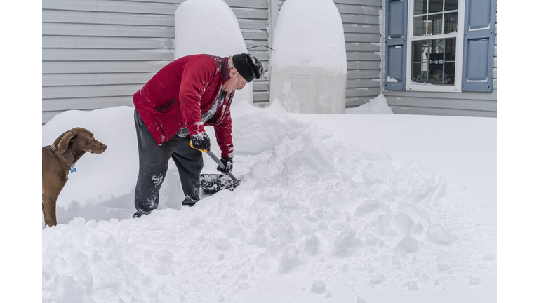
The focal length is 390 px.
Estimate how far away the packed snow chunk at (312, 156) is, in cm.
300.6
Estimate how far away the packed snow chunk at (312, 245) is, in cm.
211.1
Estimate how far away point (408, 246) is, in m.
2.059
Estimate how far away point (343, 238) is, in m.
2.100
